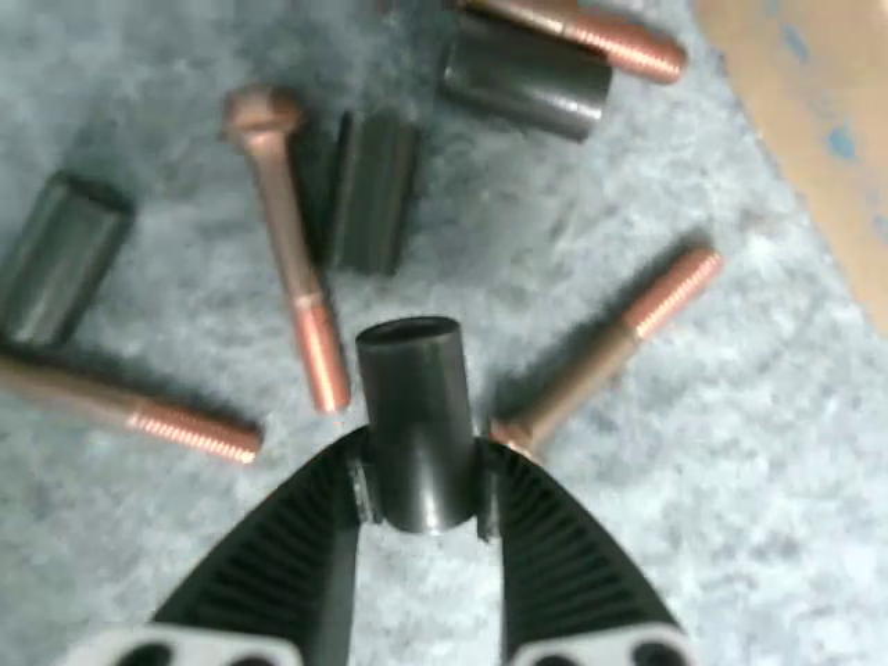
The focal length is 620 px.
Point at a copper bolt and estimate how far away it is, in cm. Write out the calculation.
Position in the image: (264, 114)
Endpoints: (258, 84), (311, 392)
Apparent size = sqrt((311 - 258)**2 + (392 - 84)**2) = 313 px
True size ~ 7.0 cm
Depth = focal length * true size / apparent size = 620 * 7.0 / 313 = 13.9 cm
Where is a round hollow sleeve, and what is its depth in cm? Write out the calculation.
Position in the image: (423, 450)
Endpoints: (370, 433), (471, 419)
Apparent size = sqrt((471 - 370)**2 + (433 - 419)**2) = 102 px
True size ~ 1.8 cm
Depth = focal length * true size / apparent size = 620 * 1.8 / 102 = 10.9 cm
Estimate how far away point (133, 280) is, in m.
0.15
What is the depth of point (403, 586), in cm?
17.2
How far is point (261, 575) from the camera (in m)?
0.08
